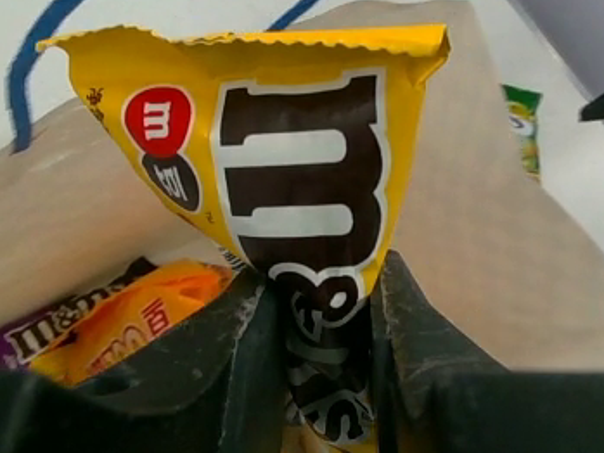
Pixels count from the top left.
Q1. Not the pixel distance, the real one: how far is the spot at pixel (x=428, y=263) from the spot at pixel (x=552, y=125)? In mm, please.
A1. 457 millimetres

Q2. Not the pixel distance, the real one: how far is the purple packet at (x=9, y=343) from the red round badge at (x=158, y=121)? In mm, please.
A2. 314 millimetres

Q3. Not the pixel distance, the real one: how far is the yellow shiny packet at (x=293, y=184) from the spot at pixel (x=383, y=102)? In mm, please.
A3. 21 millimetres

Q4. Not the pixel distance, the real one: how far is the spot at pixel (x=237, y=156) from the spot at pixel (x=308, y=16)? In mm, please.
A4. 506 millimetres

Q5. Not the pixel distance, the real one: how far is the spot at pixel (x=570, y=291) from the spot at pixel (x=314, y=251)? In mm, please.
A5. 168 millimetres

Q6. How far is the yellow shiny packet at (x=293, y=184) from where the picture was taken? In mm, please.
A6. 119 millimetres

